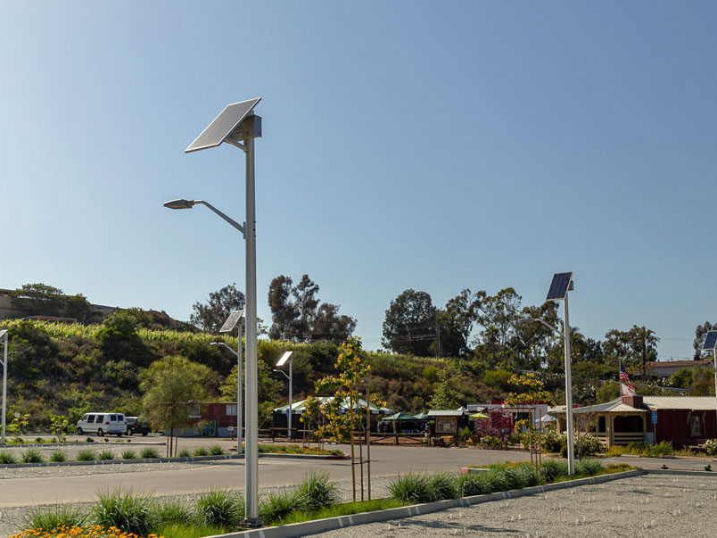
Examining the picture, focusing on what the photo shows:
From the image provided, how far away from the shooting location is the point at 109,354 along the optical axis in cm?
7505

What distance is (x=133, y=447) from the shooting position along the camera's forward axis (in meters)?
38.0

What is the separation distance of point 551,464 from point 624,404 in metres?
23.2

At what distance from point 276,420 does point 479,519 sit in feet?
157

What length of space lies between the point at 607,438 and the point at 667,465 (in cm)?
1266

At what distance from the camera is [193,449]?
36.6 meters

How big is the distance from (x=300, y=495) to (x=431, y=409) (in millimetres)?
53712

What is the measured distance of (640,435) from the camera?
42.2m

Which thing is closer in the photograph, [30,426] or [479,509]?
[479,509]

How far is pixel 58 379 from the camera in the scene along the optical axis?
6728cm

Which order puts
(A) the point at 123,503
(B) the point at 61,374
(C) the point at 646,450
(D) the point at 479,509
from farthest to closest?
(B) the point at 61,374
(C) the point at 646,450
(D) the point at 479,509
(A) the point at 123,503

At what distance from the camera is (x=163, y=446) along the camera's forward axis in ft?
128

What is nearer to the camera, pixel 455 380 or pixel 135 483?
pixel 135 483

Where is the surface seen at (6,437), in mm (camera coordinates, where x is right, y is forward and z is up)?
(-21749, 45496, -10426)

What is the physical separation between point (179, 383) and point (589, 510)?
20.6 metres

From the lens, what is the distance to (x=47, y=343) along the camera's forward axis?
72.3m

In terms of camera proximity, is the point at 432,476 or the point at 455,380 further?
the point at 455,380

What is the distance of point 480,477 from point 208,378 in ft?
191

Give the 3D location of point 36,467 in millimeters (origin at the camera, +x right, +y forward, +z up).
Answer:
(-11209, 25568, -6919)

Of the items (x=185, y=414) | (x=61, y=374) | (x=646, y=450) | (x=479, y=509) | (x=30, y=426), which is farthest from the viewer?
(x=61, y=374)

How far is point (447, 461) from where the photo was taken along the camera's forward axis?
31426 millimetres

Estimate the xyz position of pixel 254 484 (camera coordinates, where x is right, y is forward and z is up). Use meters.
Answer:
(-1.55, 10.90, -3.21)

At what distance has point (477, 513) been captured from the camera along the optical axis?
553 inches
